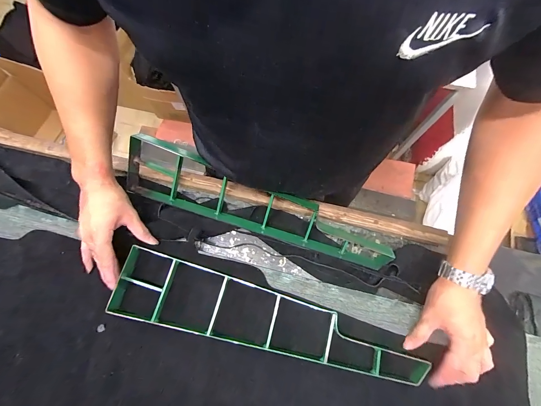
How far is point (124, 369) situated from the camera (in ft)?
1.34

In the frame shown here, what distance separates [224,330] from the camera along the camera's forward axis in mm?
408

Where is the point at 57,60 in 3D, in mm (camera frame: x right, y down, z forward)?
(-282, -189, 350)

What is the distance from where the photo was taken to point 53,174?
1.739 ft

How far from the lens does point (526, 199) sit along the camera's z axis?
0.33 metres

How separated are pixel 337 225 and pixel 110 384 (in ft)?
1.45

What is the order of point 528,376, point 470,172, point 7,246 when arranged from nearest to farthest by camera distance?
point 470,172 → point 528,376 → point 7,246

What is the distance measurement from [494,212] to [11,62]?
2351 millimetres

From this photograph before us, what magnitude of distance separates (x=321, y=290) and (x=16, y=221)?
1.875 feet

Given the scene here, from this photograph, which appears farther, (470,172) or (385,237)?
(385,237)

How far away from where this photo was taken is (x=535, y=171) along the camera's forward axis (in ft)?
1.01

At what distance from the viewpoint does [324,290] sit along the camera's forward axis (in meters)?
0.44

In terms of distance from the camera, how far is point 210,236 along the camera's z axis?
497mm

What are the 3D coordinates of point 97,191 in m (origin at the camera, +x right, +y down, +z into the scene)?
(-0.268, -0.018, 0.410)

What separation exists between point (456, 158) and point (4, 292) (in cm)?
172.4

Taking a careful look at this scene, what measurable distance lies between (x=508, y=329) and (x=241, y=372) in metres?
0.43

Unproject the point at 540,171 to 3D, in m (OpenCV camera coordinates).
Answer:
(0.313, -0.036, 0.307)

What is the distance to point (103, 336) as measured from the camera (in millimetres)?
433

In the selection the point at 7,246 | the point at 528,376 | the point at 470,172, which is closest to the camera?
the point at 470,172

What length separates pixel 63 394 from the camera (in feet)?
1.25

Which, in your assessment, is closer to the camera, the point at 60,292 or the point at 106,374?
the point at 106,374

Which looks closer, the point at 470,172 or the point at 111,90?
the point at 470,172

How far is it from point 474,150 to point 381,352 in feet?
1.01
